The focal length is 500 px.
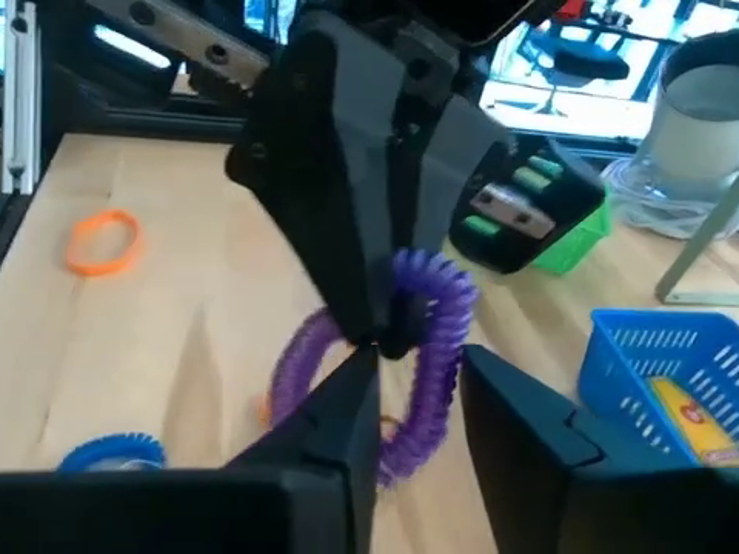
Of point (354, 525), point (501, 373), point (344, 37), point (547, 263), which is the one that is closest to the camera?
point (354, 525)

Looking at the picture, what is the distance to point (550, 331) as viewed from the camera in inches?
14.78

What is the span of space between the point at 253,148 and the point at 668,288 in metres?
0.41

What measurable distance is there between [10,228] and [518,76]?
9.673 feet

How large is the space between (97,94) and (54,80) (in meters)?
0.04

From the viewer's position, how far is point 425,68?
15.7 centimetres

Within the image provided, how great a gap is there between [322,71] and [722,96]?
0.52 meters

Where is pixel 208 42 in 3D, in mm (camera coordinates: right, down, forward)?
(-44, -64, 136)

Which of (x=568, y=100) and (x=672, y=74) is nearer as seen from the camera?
(x=672, y=74)

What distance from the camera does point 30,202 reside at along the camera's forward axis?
14.91 inches

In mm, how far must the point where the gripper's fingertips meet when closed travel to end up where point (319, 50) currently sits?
81

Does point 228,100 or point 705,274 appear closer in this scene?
point 228,100

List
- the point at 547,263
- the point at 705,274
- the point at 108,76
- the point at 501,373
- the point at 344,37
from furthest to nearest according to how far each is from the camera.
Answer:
1. the point at 705,274
2. the point at 547,263
3. the point at 108,76
4. the point at 344,37
5. the point at 501,373

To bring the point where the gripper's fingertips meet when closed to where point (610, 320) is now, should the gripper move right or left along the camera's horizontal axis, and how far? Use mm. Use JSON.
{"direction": "right", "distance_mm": 139}

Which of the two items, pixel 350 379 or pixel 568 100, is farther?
pixel 568 100

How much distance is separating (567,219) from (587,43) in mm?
3084

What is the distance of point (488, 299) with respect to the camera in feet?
1.28

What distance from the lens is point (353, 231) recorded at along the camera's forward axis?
0.11 meters

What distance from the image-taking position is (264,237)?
39.9 cm

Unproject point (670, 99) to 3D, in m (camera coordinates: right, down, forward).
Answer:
(0.309, -0.183, 0.501)

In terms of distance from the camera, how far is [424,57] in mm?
154

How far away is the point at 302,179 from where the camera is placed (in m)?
0.13

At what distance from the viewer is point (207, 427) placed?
26.2cm

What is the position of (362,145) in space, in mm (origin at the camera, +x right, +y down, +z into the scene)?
(-2, -33, 126)

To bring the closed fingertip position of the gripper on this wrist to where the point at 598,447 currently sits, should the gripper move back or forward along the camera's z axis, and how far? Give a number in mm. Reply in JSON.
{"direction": "back", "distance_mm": 47}

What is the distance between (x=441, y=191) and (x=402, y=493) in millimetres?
176

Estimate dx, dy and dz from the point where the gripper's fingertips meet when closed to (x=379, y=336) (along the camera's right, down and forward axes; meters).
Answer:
(-0.011, -0.005, 0.002)
